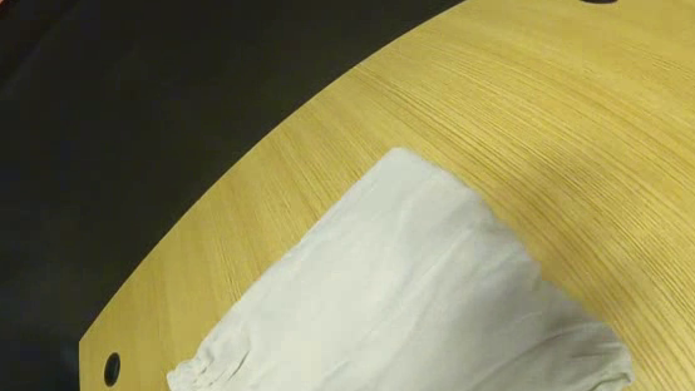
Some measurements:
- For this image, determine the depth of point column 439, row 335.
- Depth: 197mm.
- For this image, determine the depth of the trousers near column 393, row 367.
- Depth: 202mm.
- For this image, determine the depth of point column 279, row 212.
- Depth: 422mm.
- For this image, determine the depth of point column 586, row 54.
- Depth: 324mm.
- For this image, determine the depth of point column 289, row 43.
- Depth: 464mm.
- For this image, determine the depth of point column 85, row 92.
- Depth: 374mm.
